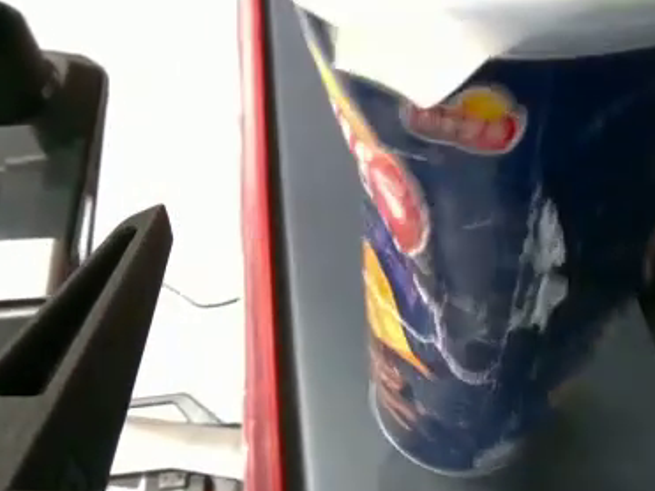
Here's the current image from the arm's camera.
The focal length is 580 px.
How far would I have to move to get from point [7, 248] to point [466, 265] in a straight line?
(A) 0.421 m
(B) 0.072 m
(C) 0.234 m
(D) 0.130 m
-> A
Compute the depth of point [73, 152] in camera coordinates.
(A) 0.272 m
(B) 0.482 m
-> B
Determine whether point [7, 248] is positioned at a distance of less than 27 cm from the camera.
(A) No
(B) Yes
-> A
